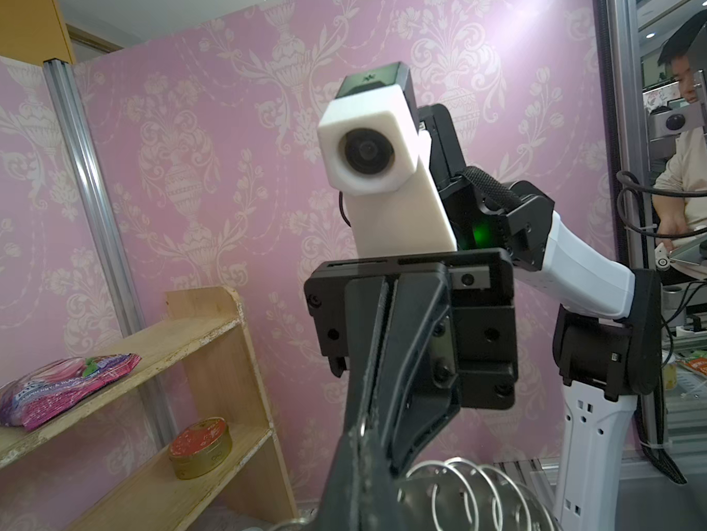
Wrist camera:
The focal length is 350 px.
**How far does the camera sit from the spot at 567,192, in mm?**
611

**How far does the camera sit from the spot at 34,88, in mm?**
656

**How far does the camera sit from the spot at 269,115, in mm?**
665

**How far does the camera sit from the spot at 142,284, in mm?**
791

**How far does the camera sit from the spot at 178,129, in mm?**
700

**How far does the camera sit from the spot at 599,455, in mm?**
383

